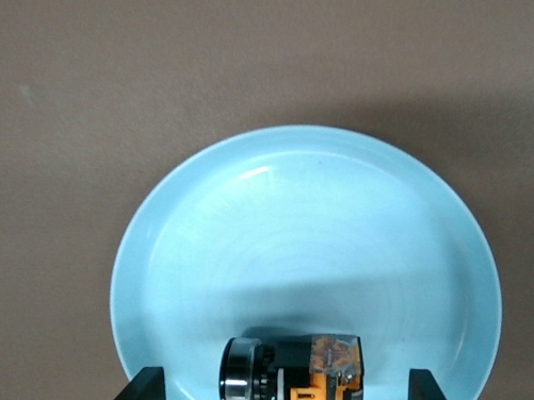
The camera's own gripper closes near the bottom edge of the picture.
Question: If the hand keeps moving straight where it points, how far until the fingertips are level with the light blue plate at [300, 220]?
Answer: around 4 cm

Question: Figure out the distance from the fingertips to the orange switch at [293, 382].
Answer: around 2 cm

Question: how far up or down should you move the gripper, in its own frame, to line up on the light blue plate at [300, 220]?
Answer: 7 cm up

